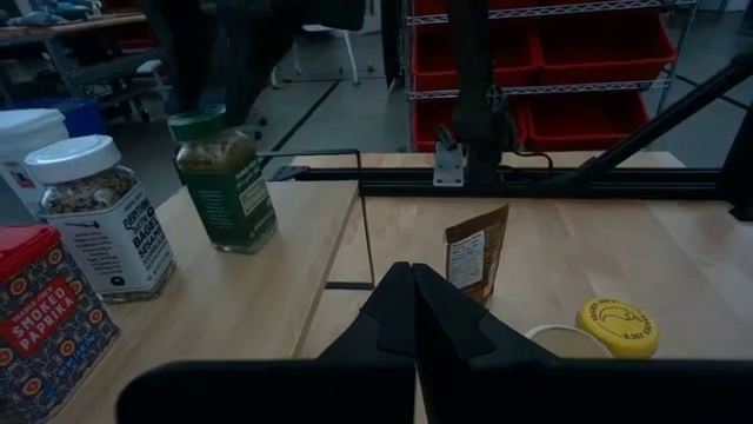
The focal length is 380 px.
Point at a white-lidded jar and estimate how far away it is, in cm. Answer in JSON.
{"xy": [98, 210], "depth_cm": 22.4}
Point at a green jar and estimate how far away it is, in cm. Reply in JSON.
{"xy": [215, 159], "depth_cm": 25.8}
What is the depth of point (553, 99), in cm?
188.5
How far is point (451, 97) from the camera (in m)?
1.85
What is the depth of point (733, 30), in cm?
422.6
